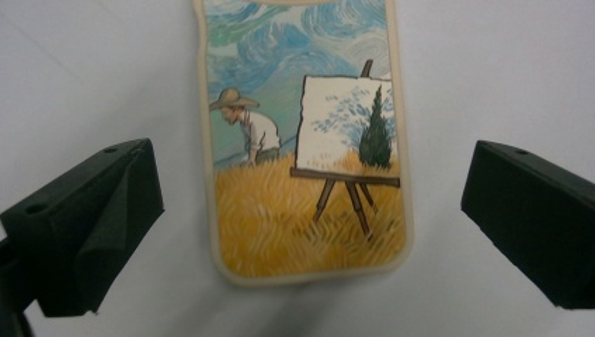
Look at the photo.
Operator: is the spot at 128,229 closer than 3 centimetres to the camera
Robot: no
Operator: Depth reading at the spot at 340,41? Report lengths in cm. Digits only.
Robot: 12.5
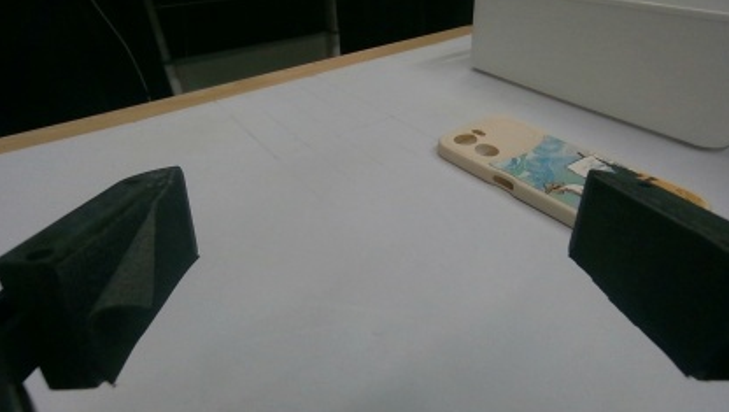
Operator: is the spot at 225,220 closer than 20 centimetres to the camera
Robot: no
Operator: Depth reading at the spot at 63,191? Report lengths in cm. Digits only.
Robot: 28.1
